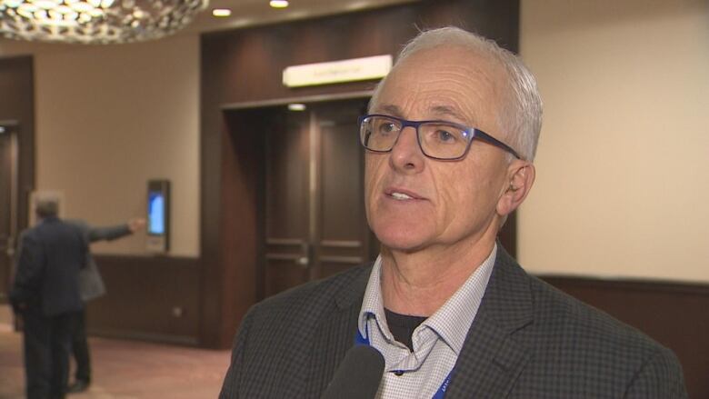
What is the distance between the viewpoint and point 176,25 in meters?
7.65

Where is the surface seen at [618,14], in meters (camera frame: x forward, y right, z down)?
(6.94, 2.19, -1.54)

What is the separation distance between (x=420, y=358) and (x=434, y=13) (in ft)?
22.2

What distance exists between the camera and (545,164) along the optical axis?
7.33 meters

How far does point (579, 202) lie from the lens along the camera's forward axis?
721 cm

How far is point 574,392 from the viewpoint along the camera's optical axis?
1411 millimetres

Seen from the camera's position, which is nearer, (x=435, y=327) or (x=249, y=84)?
(x=435, y=327)

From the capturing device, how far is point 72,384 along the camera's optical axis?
24.7ft

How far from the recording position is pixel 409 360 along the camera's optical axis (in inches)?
61.4

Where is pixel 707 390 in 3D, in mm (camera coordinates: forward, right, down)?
(6562, 2766, 1495)

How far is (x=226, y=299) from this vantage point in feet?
31.9

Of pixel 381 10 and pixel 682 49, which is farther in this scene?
pixel 381 10

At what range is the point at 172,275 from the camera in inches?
399

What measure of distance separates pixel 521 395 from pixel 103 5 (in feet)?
20.2

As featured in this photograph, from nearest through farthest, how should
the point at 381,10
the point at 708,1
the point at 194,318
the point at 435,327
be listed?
the point at 435,327 < the point at 708,1 < the point at 381,10 < the point at 194,318

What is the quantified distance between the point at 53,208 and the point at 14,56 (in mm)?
5600

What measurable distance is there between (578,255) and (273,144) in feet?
13.1

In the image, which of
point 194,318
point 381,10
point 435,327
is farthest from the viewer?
point 194,318

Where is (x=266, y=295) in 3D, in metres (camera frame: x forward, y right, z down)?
(9.92, -1.04, 1.14)

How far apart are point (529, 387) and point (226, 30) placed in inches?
342

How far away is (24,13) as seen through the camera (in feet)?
23.1

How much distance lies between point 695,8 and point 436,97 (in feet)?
18.6

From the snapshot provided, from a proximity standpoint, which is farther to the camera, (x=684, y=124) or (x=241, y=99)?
(x=241, y=99)
